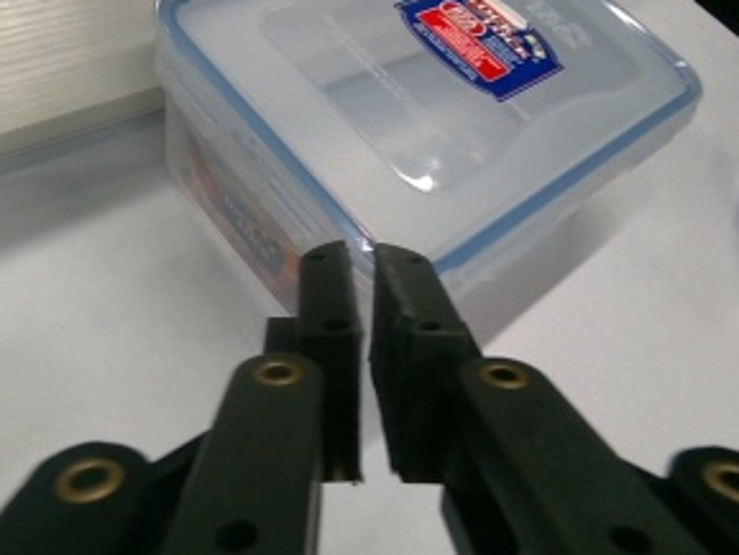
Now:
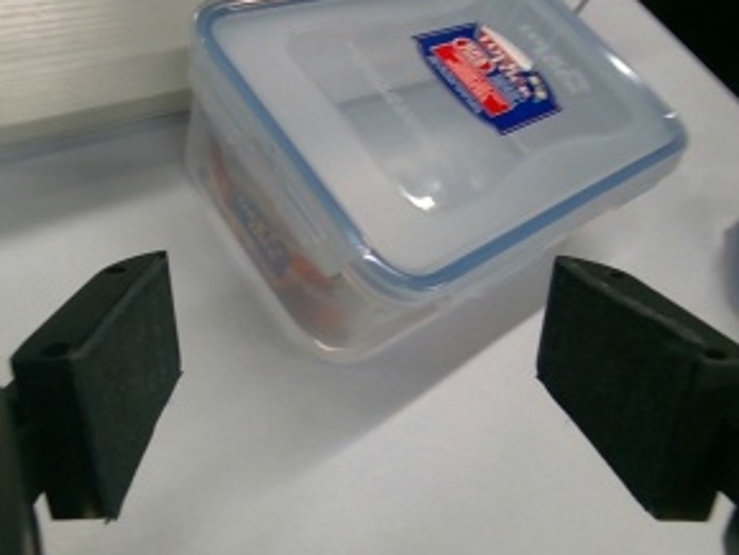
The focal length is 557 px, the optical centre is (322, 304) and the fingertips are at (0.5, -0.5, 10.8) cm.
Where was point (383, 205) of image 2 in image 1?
[378, 190]
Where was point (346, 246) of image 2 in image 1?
[342, 239]
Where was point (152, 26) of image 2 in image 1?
[121, 22]
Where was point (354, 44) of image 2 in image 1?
[332, 19]
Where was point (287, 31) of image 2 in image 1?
[259, 11]
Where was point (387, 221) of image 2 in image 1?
[384, 207]
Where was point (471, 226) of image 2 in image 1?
[476, 204]
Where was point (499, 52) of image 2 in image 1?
[490, 12]
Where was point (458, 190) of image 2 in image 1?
[459, 166]
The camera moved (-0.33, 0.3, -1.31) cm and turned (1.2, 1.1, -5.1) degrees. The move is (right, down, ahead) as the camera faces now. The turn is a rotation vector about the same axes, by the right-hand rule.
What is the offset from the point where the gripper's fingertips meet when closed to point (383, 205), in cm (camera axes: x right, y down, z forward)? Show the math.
In image 1: (378, 190)
Lens distortion: small
With the camera's turn undone = (378, 190) rotated by (-1.2, -1.1, 5.1) degrees = (376, 207)
Disparity in x = 376 − 383 = -7 px, too small to triangulate
Depth by eye ≈ 16.2 cm
Right of the camera = (x − centre x) × depth / focal length = (383 − 322) × 16.2 / 557 = 1.8 cm
Down from the camera = (y − centre y) × depth / focal length = (205 − 304) × 16.2 / 557 = -2.9 cm
From the fingertips = (right, down, depth) − fingertips = (1.8, -2.9, 16.2) − (0.5, -0.5, 10.8) = (1.3, -2.4, 5.4) cm
Between the fingers? no
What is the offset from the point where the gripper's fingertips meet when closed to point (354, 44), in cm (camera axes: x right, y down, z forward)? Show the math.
In image 1: (332, 19)
Lens distortion: small
With the camera's turn undone = (332, 19) rotated by (-1.2, -1.1, 5.1) degrees = (346, 35)
Disparity in y = 35 − 44 = -9 px, too small to triangulate
Depth by eye ≈ 19.2 cm
Right of the camera = (x − centre x) × depth / focal length = (354 − 322) × 19.2 / 557 = 1.1 cm
Down from the camera = (y − centre y) × depth / focal length = (44 − 304) × 19.2 / 557 = -9.0 cm
From the fingertips = (right, down, depth) − fingertips = (1.1, -9.0, 19.2) − (0.5, -0.5, 10.8) = (0.6, -8.5, 8.4) cm
Between the fingers? no
